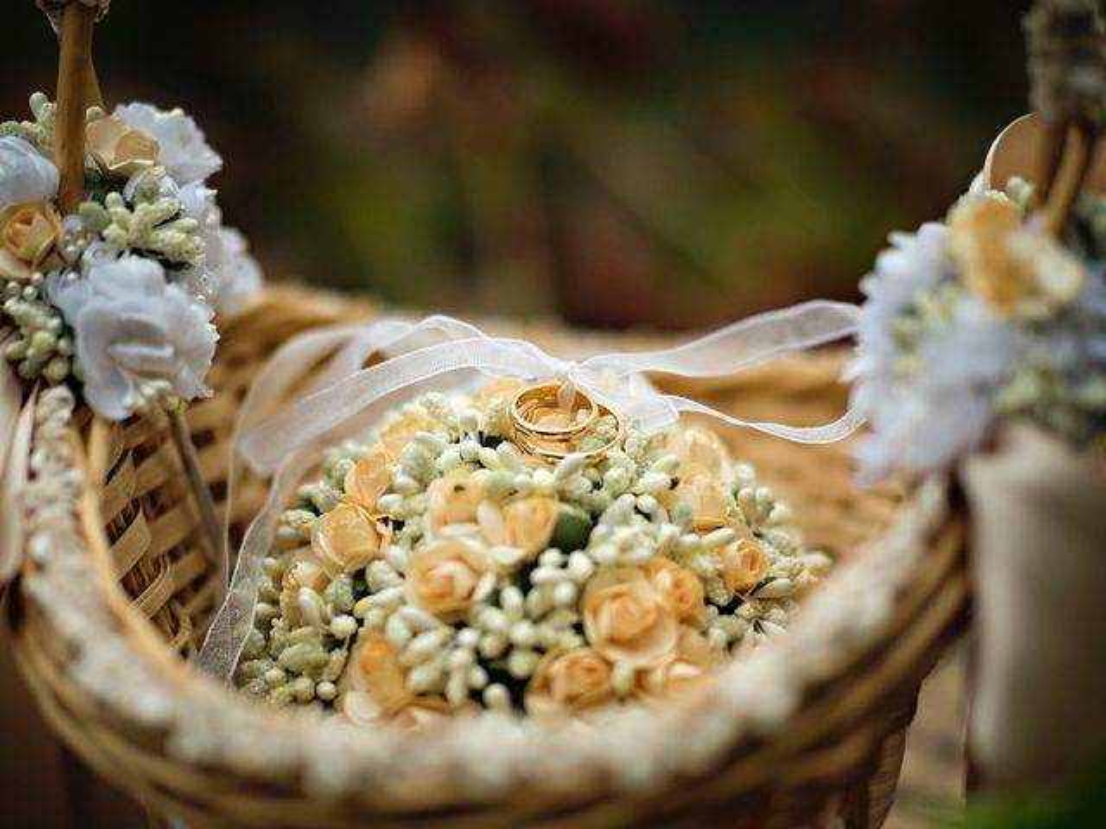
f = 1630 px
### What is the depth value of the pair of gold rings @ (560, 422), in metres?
about 0.328 metres

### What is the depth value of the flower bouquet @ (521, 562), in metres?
about 0.291 metres

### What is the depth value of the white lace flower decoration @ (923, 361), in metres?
about 0.259 metres

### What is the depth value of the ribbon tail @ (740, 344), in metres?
about 0.368 metres

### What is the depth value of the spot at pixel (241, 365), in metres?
about 0.390 metres

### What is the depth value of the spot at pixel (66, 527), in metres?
about 0.276 metres

